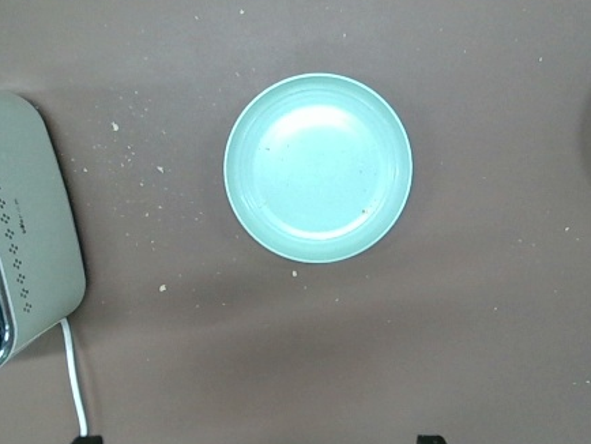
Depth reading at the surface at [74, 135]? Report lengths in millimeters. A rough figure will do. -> 575
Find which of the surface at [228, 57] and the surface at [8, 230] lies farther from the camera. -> surface at [228, 57]
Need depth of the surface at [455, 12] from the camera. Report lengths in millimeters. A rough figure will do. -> 560
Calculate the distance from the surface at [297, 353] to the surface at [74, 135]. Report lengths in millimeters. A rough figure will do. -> 349
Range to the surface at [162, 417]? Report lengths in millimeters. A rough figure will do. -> 627
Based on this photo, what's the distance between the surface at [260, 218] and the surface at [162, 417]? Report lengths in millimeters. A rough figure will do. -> 274
